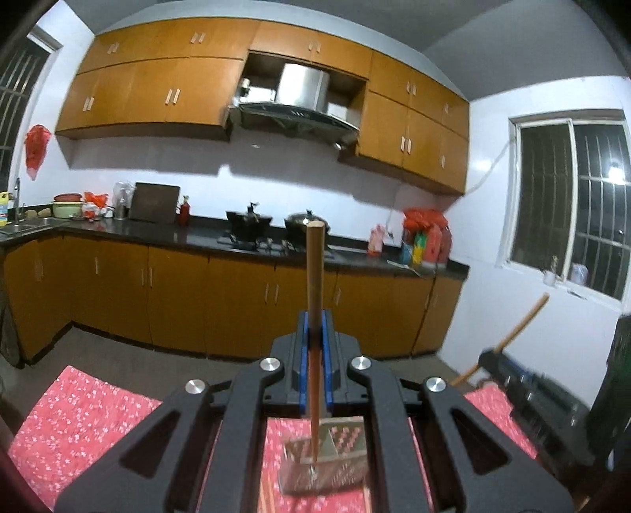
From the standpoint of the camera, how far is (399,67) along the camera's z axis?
1.44 m

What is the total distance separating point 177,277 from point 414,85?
2.24 metres

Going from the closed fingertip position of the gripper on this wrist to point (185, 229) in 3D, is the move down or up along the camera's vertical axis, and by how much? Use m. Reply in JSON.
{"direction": "up", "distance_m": 0.225}

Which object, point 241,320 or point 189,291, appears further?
point 241,320

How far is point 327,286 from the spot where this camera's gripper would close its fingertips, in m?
1.34

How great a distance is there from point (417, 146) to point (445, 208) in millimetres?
765

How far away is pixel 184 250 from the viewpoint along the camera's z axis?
1.20m

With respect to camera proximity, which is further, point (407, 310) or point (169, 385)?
point (407, 310)

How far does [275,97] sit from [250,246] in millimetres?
1025

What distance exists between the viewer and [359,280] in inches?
59.16

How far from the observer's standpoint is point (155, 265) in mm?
1167

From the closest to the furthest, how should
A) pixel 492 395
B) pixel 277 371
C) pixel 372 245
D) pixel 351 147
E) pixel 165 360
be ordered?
pixel 277 371 < pixel 492 395 < pixel 165 360 < pixel 351 147 < pixel 372 245

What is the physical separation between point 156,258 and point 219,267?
38.1cm

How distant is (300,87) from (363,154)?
26.07 inches

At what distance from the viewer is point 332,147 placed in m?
1.84

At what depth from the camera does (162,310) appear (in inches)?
48.56

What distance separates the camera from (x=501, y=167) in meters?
1.43

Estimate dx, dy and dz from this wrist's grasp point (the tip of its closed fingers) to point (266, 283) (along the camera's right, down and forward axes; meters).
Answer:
(-0.276, 0.110, 1.227)

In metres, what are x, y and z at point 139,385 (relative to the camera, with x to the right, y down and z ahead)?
(-0.960, 0.703, 0.933)

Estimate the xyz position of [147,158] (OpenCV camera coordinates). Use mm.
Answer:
(-1339, -797, 1483)

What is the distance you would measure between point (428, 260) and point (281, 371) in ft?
6.70

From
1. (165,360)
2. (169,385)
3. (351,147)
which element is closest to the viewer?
(169,385)

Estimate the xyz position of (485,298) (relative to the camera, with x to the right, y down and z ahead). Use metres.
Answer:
(1.336, 0.319, 1.532)

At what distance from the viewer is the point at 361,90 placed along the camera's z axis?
1.52 metres

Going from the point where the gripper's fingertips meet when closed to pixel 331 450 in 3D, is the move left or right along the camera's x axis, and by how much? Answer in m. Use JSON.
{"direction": "right", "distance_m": 0.024}

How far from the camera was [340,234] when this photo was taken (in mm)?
2004

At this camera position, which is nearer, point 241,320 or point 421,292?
point 241,320
